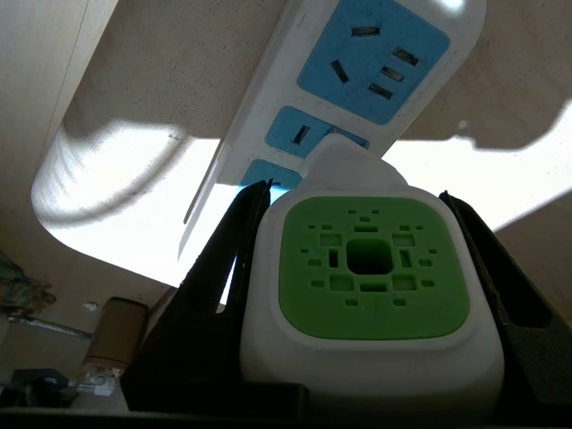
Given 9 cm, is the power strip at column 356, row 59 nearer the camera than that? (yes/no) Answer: no
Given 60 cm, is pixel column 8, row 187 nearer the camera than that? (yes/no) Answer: no
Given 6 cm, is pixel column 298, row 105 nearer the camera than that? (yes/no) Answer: no
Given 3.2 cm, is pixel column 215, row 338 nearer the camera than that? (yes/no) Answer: no
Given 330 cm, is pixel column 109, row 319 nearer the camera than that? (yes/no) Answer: yes
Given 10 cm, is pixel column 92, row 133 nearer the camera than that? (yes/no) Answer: no
